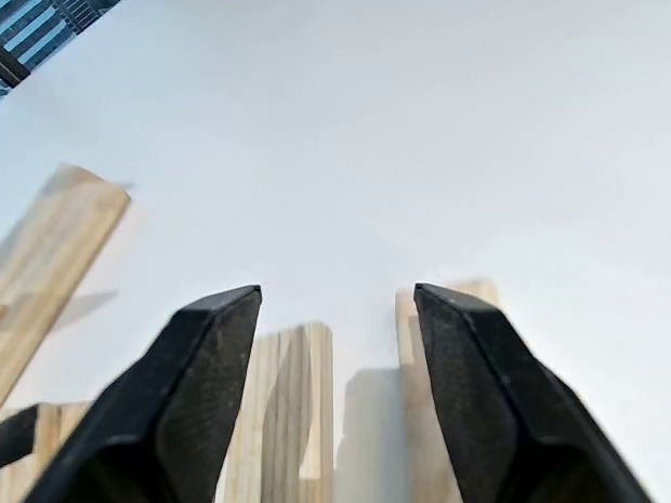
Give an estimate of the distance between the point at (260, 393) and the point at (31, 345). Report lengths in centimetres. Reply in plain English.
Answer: roughly 16.4 cm
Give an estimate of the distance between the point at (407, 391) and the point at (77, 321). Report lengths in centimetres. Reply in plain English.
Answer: roughly 20.0 cm
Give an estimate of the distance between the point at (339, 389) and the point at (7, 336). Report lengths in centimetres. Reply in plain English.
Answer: roughly 20.5 cm
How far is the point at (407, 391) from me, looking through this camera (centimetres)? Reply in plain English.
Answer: 12.0 cm from the camera.
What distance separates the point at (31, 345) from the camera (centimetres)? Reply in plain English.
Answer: It's roughly 19.4 cm from the lens.
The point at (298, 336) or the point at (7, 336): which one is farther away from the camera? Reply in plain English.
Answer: The point at (7, 336) is more distant.
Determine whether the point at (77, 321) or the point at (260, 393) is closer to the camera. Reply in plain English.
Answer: Closer: the point at (260, 393)
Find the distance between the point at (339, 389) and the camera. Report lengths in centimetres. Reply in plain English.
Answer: I'd say 12.8 cm.
